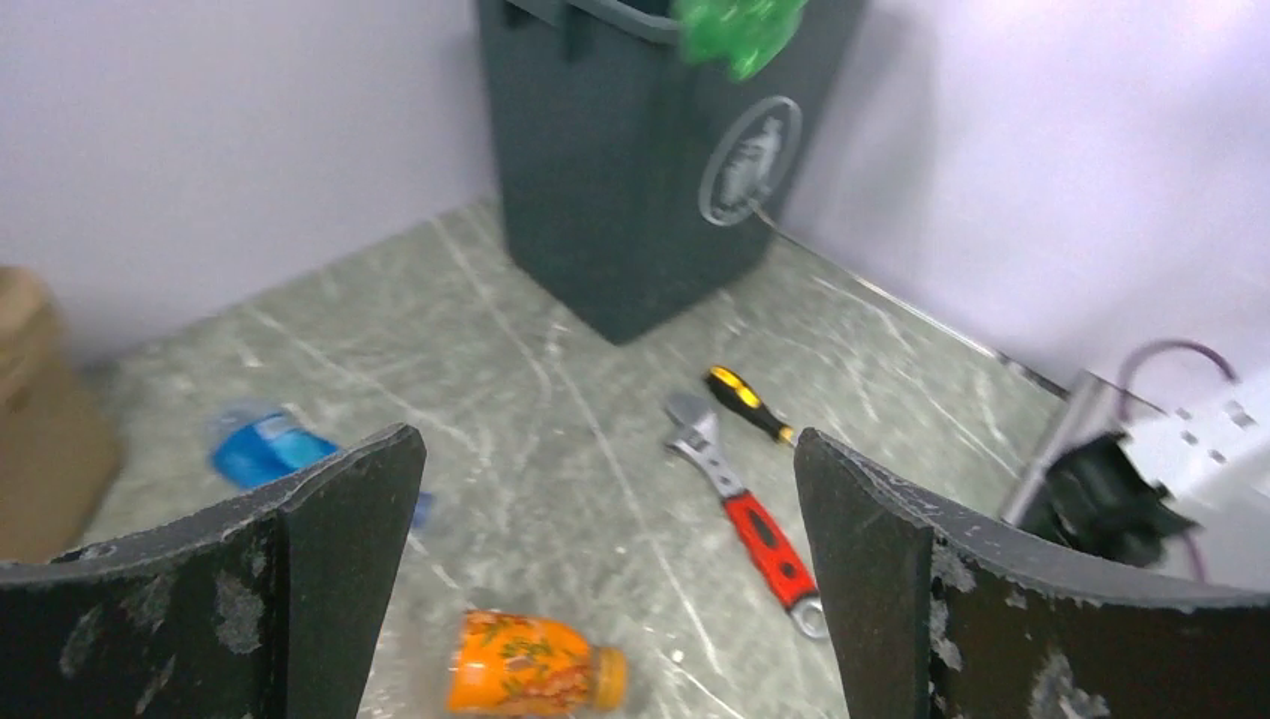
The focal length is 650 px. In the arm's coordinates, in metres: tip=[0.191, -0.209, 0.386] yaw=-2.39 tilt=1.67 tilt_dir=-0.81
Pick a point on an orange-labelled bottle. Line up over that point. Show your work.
Orange-labelled bottle: at (526, 670)
Where the gripper would land: below the picture
Offset right in the picture: about -0.027 m
Offset up in the picture: about 0.054 m
Picture right, in the arm's axes = (cos(yaw), sin(yaw)) = (cos(-2.39), sin(-2.39)) = (-0.731, -0.683)
Picture up, in the arm's axes = (-sin(yaw), cos(yaw)) = (0.683, -0.731)
Move = offset right * picture right + offset up * picture up = -0.027 * (-0.731, -0.683) + 0.054 * (0.683, -0.731) = (0.057, -0.021) m
New position = tip + move = (0.191, -0.209) + (0.057, -0.021) = (0.248, -0.230) m
Distance to move = sqrt(0.057^2 + (-0.021)^2) = 0.061 m
Lined up before the move (within 0.02 m)? 0.061 >= 0.02, so no
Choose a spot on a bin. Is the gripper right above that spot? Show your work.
Bin: at (646, 146)
Where the gripper would land: below the picture
Offset right in the picture: about 0.026 m
Offset up in the picture: about 0.375 m
Picture right, in the arm's axes = (cos(yaw), sin(yaw)) = (cos(-2.39), sin(-2.39)) = (-0.731, -0.683)
Picture up, in the arm's axes = (-sin(yaw), cos(yaw)) = (0.683, -0.731)
Move = offset right * picture right + offset up * picture up = 0.026 * (-0.731, -0.683) + 0.375 * (0.683, -0.731) = (0.237, -0.292) m
New position = tip + move = (0.191, -0.209) + (0.237, -0.292) = (0.428, -0.501) m
Distance to move = sqrt(0.237^2 + (-0.292)^2) = 0.376 m
Lined up (within 0.02 m)? 0.376 >= 0.02, so no
